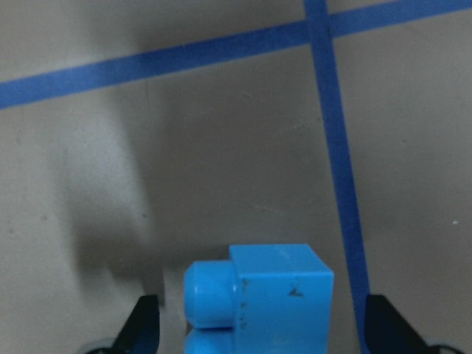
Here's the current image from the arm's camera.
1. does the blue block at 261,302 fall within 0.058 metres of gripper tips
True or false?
True
